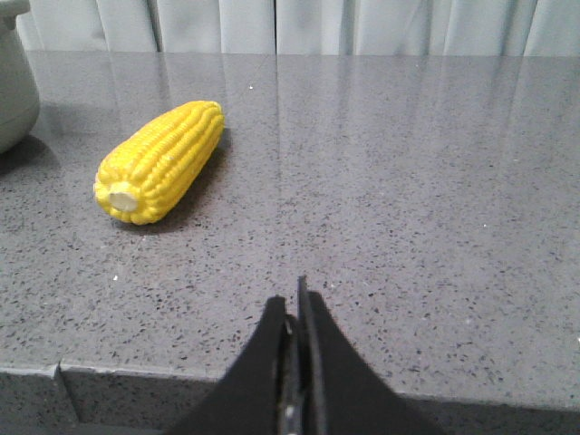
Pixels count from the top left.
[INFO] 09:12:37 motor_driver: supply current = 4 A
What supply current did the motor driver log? The motor driver logged a supply current of 4 A.
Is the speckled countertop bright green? No, it's grey.
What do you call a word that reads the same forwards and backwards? It is called a palindrome.
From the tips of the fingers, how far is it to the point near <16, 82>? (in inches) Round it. 14 in
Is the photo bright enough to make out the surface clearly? Yes, the lighting is even and the speckles on the surface are easy to see.
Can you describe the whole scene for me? A yellow ear of corn, probably a toy, lies on a speckled grey countertop with white panels behind it. Part of a rounded grey object shows at the left edge. The dark tip of the gripper reaches in from the bottom.
